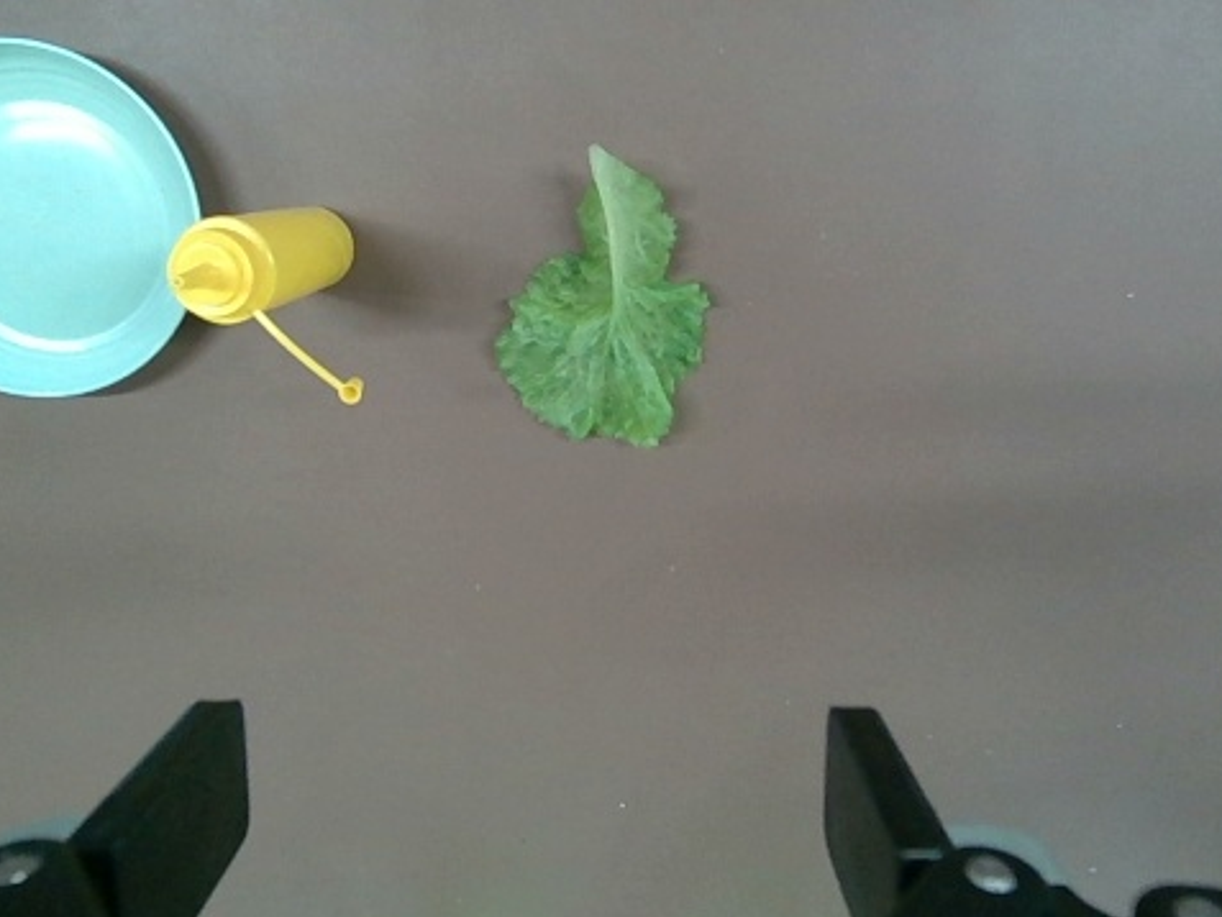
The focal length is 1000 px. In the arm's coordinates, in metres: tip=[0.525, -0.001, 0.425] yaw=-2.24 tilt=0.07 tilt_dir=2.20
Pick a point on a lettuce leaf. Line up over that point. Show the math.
Lettuce leaf: at (595, 352)
Going straight down, the gripper lands at: (598, 343)
Error right in the image: about -0.002 m
Error up in the image: about -0.005 m
Image right, in the arm's axes = (cos(yaw), sin(yaw)) = (cos(-2.24), sin(-2.24)) = (-0.620, -0.784)
Image up, in the arm's axes = (-sin(yaw), cos(yaw)) = (0.784, -0.620)
Move = error right * image right + error up * image up = -0.002 * (-0.620, -0.784) + (-0.005) * (0.784, -0.620) = (-0.003, 0.005) m
Goal = tip + move = (0.525, -0.001) + (-0.003, 0.005) = (0.522, 0.004) m
Length of the move = sqrt((-0.003)^2 + 0.005^2) = 0.006 m
Lined up to begin with (within 0.02 m)? 0.006 < 0.02, so yes
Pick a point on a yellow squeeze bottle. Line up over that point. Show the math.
Yellow squeeze bottle: at (242, 265)
Going straight down, the gripper lands at: (598, 343)
Error right in the image: about -0.151 m
Error up in the image: about 0.056 m
Image right, in the arm's axes = (cos(yaw), sin(yaw)) = (cos(-2.24), sin(-2.24)) = (-0.620, -0.784)
Image up, in the arm's axes = (-sin(yaw), cos(yaw)) = (0.784, -0.620)
Move = error right * image right + error up * image up = -0.151 * (-0.620, -0.784) + 0.056 * (0.784, -0.620) = (0.138, 0.084) m
Goal = tip + move = (0.525, -0.001) + (0.138, 0.084) = (0.663, 0.083) m
Length of the move = sqrt(0.138^2 + 0.084^2) = 0.162 m
Lined up to begin with (within 0.02 m)? 0.162 >= 0.02, so no
